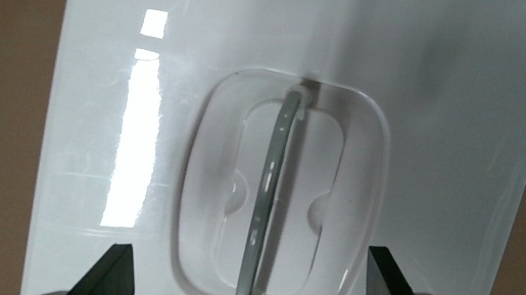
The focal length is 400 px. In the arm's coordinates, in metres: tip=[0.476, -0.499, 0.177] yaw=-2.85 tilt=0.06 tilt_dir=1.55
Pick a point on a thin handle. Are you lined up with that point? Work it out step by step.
Thin handle: pixel (297, 98)
Spot straight below the gripper: (256, 229)
Offset right in the picture ≈ 0.021 m
Offset up in the picture ≈ 0.060 m
Picture right, in the arm's axes = (cos(yaw), sin(yaw)) = (cos(-2.85), sin(-2.85)) = (-0.958, -0.287)
Picture up, in the arm's axes = (-sin(yaw), cos(yaw)) = (0.287, -0.958)
Move = offset right × picture right + offset up × picture up = 0.021 × (-0.958, -0.287) + 0.060 × (0.287, -0.958) = (-0.003, -0.064) m
Goal = tip + move = (0.476, -0.499) + (-0.003, -0.064) = (0.473, -0.563) m
Length of the move = √((-0.003)² + (-0.064)²) = 0.064 m
Lined up (within 0.02 m)? 0.064 ≥ 0.02, so no
